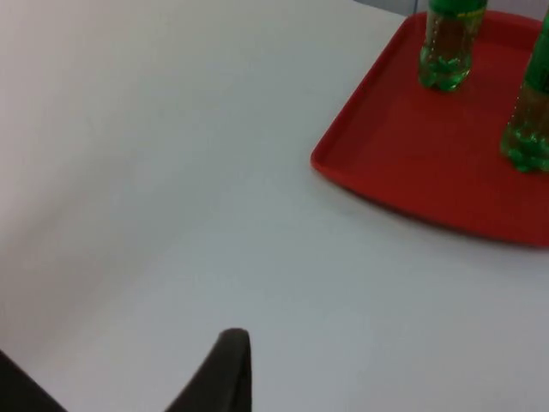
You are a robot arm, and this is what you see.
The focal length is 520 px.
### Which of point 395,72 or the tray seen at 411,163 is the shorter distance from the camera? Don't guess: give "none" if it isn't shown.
the tray seen at 411,163

